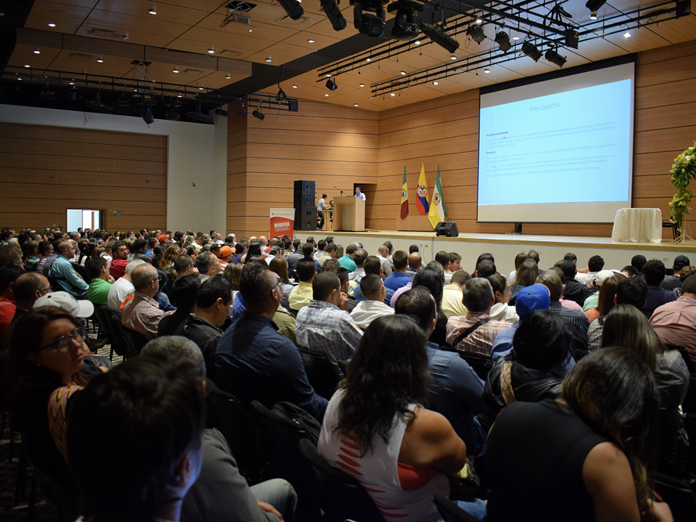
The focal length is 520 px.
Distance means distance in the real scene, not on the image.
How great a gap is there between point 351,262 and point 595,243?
5024 mm

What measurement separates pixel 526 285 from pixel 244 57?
10.2 m

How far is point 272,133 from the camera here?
16756 mm

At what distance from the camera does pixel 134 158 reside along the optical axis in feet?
59.0

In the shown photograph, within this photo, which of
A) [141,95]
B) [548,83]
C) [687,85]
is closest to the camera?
[687,85]

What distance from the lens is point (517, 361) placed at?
2129 millimetres

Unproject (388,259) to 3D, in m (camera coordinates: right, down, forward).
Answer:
(0.64, -0.03, 8.26)

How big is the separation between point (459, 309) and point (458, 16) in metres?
7.38

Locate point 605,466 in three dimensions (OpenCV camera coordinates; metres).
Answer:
(0.63, 0.50, 1.27)

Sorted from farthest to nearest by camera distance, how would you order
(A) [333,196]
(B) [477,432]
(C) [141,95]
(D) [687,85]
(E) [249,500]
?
(A) [333,196] → (C) [141,95] → (D) [687,85] → (B) [477,432] → (E) [249,500]

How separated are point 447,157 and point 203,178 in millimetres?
8813

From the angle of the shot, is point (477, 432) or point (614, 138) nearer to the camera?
point (477, 432)

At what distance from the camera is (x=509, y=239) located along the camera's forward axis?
11000 mm

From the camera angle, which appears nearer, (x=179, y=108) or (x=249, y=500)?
(x=249, y=500)

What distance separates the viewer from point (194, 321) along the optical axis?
10.1 ft

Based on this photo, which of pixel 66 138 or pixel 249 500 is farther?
pixel 66 138

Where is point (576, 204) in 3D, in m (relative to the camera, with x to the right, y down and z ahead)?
(5.32, -1.31, 12.17)

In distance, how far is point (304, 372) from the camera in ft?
8.08

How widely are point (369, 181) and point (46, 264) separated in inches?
497

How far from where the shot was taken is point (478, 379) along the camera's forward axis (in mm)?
2313

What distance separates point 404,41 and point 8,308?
374 inches

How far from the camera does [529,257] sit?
20.3 feet

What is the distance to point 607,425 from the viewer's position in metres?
1.33
